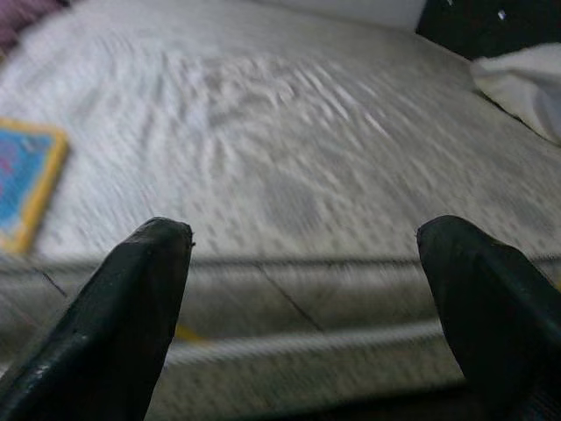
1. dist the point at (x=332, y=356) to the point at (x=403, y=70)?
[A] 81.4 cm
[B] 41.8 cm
A
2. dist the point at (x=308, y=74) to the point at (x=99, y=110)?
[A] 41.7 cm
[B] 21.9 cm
A
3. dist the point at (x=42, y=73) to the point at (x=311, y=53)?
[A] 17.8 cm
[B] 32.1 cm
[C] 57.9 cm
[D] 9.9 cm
C
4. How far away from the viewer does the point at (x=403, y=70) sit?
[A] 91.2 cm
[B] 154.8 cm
A
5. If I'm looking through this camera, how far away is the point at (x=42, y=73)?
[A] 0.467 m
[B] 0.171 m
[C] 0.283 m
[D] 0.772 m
A
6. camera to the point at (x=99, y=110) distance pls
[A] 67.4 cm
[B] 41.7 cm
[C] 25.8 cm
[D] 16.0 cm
B
